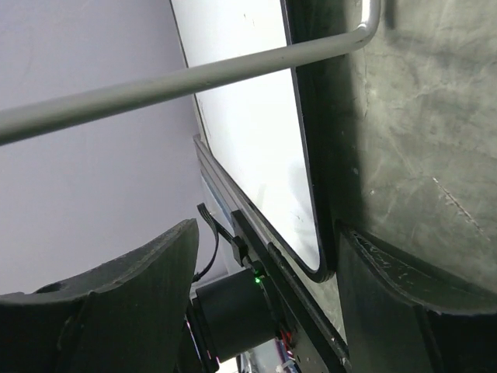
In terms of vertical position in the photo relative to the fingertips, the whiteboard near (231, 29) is further up.
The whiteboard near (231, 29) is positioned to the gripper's left.
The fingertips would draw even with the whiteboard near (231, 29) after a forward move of 10.6 cm.
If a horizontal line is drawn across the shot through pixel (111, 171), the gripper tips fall below it.
